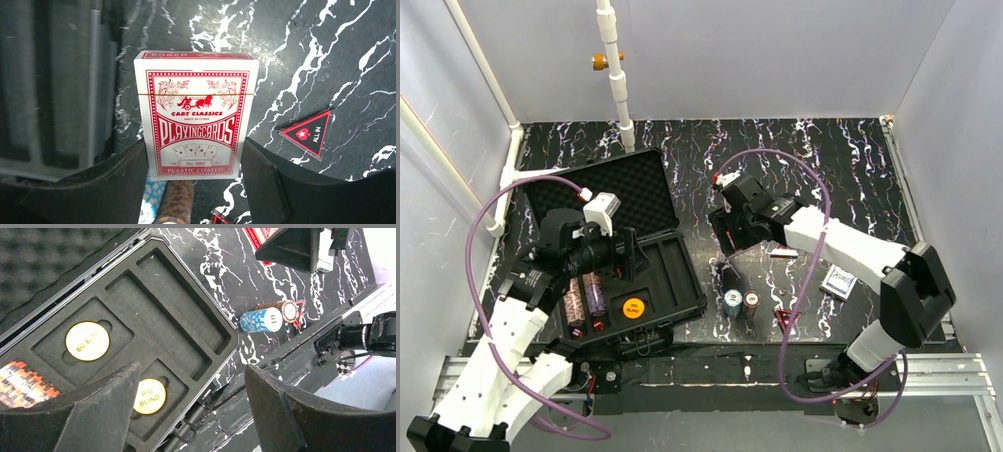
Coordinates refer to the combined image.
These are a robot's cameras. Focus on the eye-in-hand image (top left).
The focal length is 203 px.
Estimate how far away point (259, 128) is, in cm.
24.9
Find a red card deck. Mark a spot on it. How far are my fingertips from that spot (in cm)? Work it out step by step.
Where the fingertips would meet: at (196, 140), depth: about 14.9 cm
Red card deck: at (196, 117), depth: about 12.1 cm
Forward = object depth - fingertip depth = 12.1 - 14.9 = -2.8 cm
Right of the fingertips: about 0.1 cm
Down from the fingertips: about -1.7 cm
Total distance = sqrt(forward^2 + right^2 + down^2) = sqrt((-2.8)^2 + 0.1^2 + (-1.7)^2) = 3.3 cm
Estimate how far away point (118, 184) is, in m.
0.084
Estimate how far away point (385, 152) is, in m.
0.252
